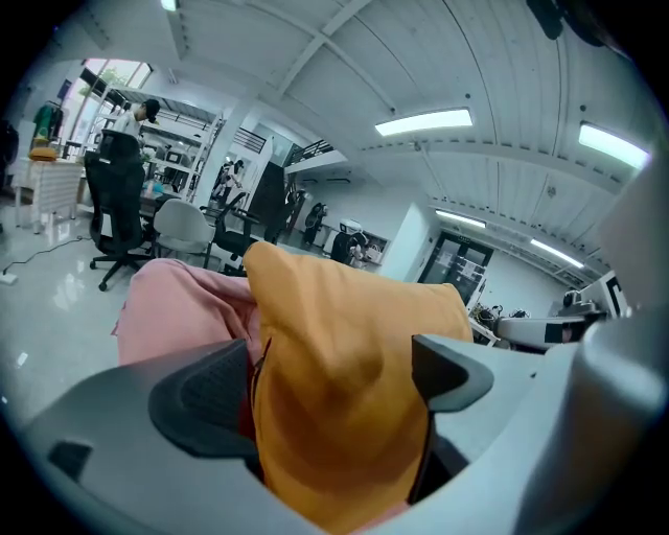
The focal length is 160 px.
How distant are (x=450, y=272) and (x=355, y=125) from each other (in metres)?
4.75

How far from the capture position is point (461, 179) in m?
2.20

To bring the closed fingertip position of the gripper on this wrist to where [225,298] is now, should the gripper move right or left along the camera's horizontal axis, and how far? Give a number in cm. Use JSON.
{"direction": "left", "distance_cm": 13.3}

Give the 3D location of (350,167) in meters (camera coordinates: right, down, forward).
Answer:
(0.538, -2.808, 4.072)

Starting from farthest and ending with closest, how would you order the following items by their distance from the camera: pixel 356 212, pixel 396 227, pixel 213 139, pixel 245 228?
pixel 356 212, pixel 396 227, pixel 213 139, pixel 245 228

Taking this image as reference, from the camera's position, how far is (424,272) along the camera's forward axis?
4883 mm

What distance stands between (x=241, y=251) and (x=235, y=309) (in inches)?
54.60

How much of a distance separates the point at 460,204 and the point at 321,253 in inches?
148.05

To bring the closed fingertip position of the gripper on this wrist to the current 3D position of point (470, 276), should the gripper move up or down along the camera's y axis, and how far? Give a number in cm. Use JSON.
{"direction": "down", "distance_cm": 27.3}

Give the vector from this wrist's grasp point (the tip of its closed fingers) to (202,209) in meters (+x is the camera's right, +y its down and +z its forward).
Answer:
(-1.666, -0.774, 1.512)

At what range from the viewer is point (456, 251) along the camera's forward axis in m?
4.25

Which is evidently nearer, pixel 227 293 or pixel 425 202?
pixel 227 293

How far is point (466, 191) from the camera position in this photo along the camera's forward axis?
2.43 meters

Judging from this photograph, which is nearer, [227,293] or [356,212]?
[227,293]

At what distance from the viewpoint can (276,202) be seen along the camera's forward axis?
5849 millimetres

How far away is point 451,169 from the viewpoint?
2.15 m

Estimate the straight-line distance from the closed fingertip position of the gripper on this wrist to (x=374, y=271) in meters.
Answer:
3.76

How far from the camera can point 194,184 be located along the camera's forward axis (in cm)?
187.3

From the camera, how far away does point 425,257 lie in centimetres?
478.5

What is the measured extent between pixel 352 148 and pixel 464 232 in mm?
3855

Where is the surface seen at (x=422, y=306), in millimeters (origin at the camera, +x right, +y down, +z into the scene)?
(110, 50, 173)

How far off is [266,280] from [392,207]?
4147 millimetres

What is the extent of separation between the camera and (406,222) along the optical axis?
348.9cm

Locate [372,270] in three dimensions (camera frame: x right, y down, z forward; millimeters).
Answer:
(974, 107, 3696)

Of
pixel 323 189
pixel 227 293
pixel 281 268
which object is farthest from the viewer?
pixel 323 189

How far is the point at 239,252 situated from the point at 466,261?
566.4 centimetres

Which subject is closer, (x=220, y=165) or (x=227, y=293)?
(x=227, y=293)
